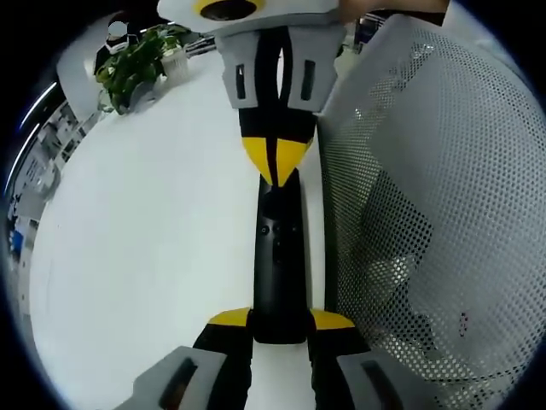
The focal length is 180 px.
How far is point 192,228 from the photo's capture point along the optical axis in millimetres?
155

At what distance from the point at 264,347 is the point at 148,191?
21.3cm

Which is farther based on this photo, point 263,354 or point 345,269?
point 345,269

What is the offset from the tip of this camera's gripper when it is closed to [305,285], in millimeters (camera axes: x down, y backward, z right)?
(1, -8, 21)

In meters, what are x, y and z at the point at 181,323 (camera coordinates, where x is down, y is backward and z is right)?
(0.088, -0.116, -0.085)

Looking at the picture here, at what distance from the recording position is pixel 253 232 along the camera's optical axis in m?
0.152

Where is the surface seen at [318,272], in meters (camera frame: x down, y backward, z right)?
(0.042, -0.135, 0.029)

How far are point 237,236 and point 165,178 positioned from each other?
0.428 ft

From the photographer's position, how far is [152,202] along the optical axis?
0.563 ft

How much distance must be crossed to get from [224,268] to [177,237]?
2.31 inches

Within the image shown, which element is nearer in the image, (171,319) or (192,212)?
(171,319)

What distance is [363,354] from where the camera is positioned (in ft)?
0.159

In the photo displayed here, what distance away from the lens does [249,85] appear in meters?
0.095

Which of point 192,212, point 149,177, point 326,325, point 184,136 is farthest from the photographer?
point 184,136

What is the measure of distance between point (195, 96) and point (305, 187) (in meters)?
0.349

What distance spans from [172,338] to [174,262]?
0.071 meters

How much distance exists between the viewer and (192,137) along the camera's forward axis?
0.725 ft

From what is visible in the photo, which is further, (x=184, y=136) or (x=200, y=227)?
(x=184, y=136)

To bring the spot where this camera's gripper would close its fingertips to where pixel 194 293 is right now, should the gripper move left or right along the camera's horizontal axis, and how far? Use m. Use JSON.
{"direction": "left", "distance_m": 0.070}

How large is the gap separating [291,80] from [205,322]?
7.21 inches

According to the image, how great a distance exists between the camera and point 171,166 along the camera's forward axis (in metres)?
0.196

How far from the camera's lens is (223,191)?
17.3 centimetres

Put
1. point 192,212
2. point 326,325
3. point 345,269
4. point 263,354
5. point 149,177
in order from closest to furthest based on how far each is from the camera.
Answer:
1. point 326,325
2. point 263,354
3. point 345,269
4. point 192,212
5. point 149,177

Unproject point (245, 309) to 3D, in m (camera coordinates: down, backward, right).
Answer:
(0.056, -0.099, -0.022)

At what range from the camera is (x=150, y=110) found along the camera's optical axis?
0.308m

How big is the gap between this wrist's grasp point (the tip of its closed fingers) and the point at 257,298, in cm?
1.7

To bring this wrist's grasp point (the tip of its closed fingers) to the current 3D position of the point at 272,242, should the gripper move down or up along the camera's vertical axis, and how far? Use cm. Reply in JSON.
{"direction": "up", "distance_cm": 3.3}
